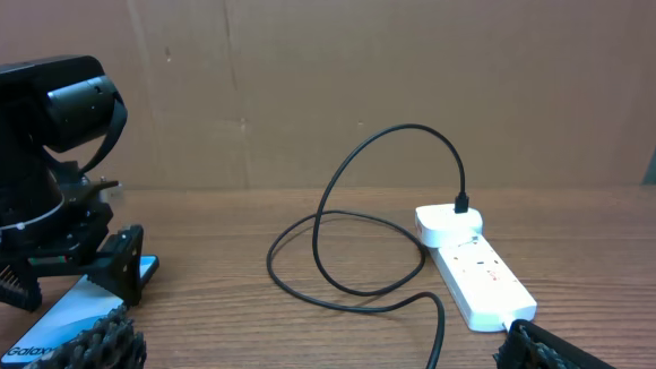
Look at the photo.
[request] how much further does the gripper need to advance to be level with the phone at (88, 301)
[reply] I'd say 8.8 in.
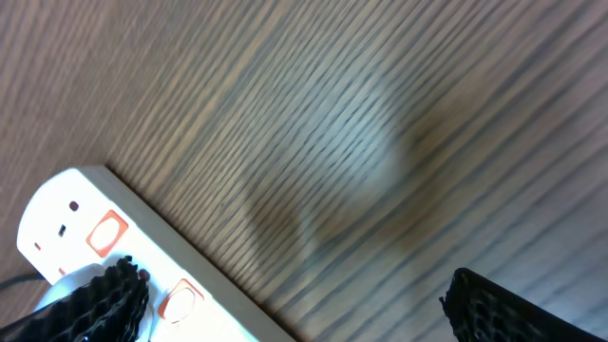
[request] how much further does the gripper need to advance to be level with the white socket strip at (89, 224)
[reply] I'd say 2.5 in.
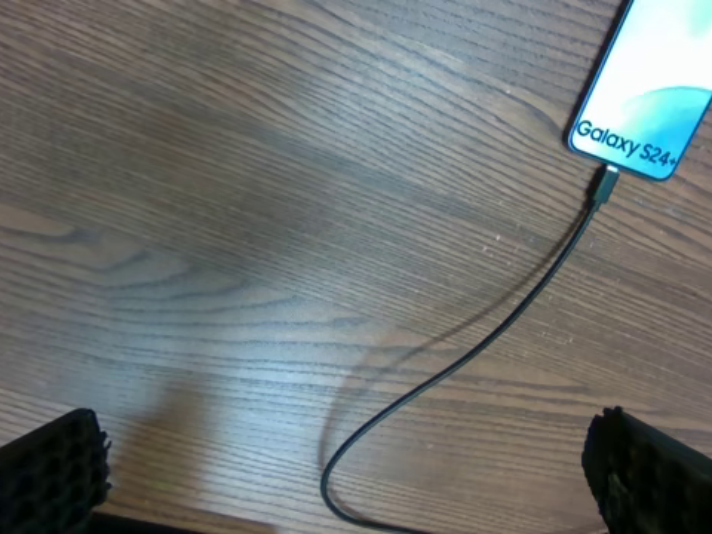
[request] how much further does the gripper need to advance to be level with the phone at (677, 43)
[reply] I'd say 8.8 in.
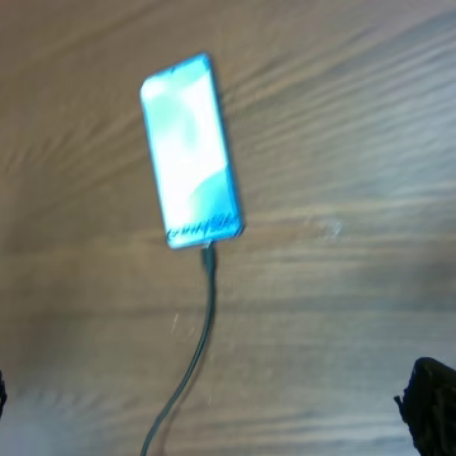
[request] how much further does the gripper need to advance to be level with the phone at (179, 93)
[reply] I'd say 11.8 in.
